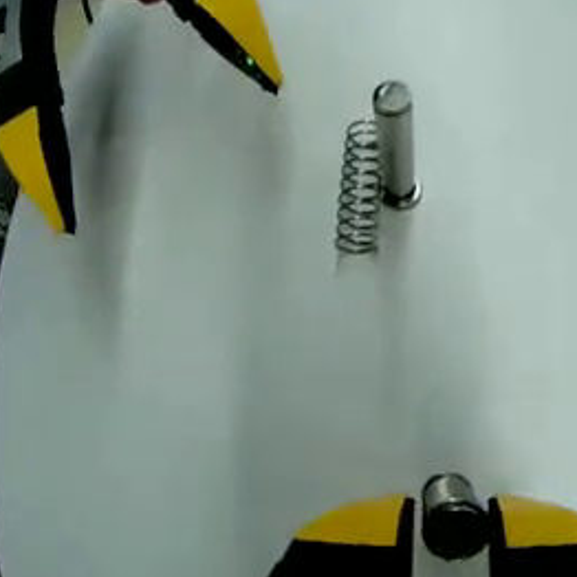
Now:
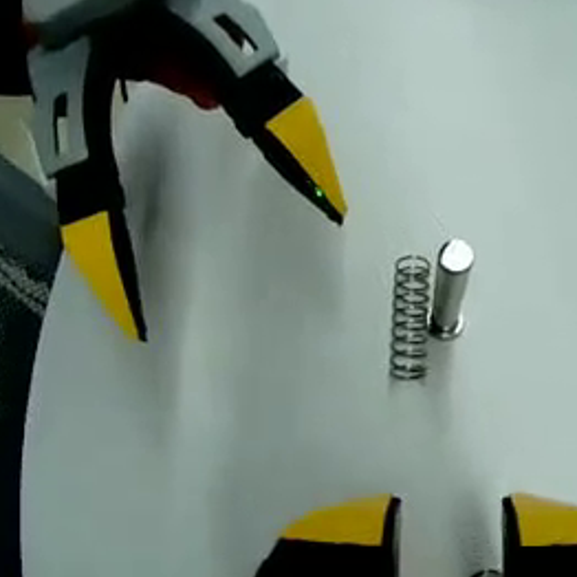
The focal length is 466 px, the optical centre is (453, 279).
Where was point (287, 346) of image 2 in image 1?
[232, 233]
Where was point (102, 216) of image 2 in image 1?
[31, 112]
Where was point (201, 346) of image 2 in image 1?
[147, 243]
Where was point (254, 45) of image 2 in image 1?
out of view
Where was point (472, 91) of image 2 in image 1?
out of view
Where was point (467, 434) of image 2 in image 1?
[426, 321]
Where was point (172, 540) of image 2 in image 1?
[118, 454]
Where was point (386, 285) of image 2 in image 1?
[336, 154]
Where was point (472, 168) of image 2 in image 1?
[439, 41]
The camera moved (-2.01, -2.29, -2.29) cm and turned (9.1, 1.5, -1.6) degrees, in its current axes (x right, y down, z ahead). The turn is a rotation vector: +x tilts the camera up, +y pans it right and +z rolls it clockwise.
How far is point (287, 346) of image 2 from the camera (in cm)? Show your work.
Same point in image 1: (232, 233)
Lens distortion: too large to triangulate
Estimated depth ≈ 19.0 cm
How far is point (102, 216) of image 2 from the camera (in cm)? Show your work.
Same point in image 1: (31, 112)
Lens distortion: too large to triangulate
Estimated depth ≈ 12.3 cm
